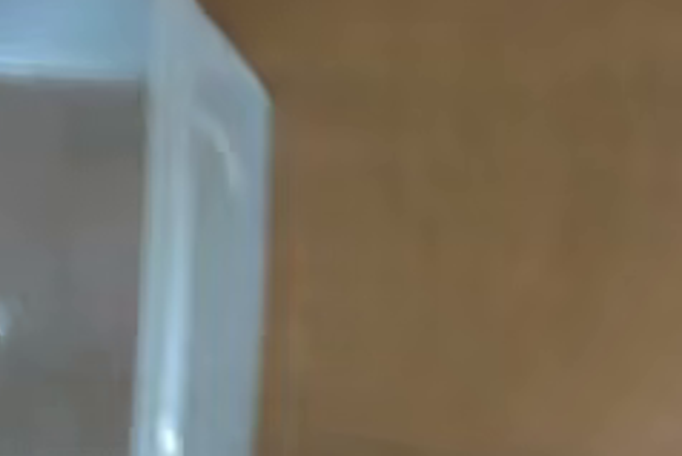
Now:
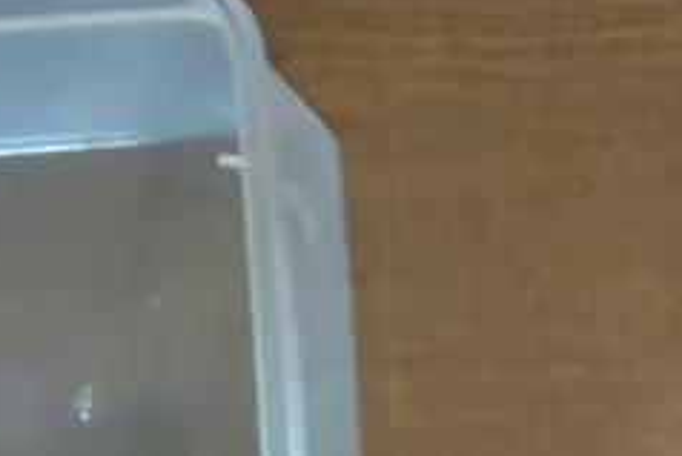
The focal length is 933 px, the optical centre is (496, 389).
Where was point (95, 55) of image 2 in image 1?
out of view
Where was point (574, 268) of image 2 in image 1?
[478, 243]
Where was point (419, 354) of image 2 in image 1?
[324, 306]
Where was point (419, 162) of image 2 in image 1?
[345, 126]
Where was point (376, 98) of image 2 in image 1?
[312, 62]
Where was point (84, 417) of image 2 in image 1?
out of view
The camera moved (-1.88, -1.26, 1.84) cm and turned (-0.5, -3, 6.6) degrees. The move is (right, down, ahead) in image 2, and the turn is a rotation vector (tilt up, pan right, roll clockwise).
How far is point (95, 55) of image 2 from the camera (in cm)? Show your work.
In image 1: out of view, so can't triangulate
Depth by eye: about 21.8 cm
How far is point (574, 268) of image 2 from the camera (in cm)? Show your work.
In image 1: (478, 243)
Lens distortion: small
Without the rotation = (478, 243) rotated by (0.5, 3, -6.6) degrees = (510, 235)
Disparity in x = 510 - 574 = -64 px
Pixels from centre = 510 - 496 = 14 px
Depth = (focal length * move right - pixels from centre * move ahead) / disparity = (933 * (-1.88) - 14 * 1.84) / (-64) = (-1754.04 - 25.76) / (-64) = -1779.8 / (-64) = 27.8 cm
